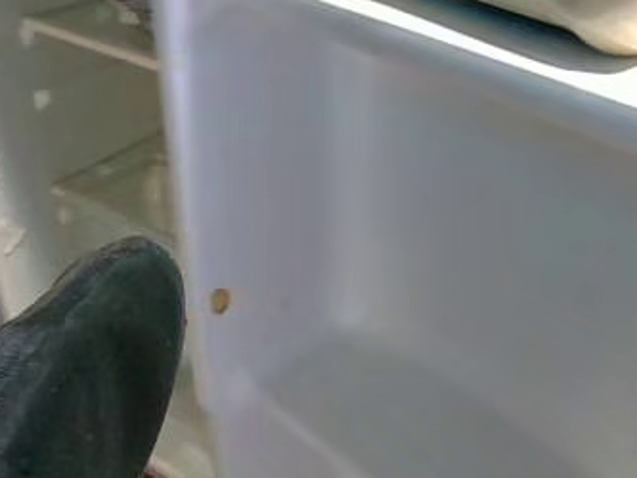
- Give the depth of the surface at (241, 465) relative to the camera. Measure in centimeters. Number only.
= 44.6
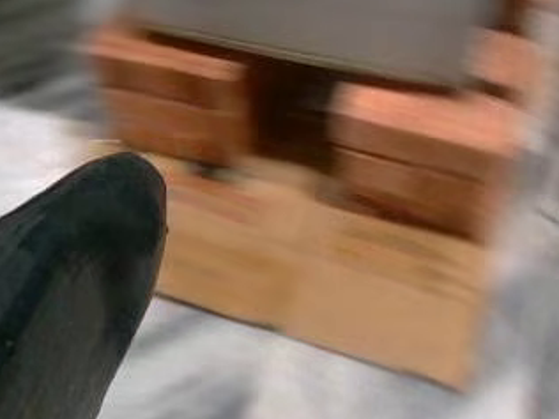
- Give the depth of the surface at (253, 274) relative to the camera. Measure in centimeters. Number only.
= 96.5
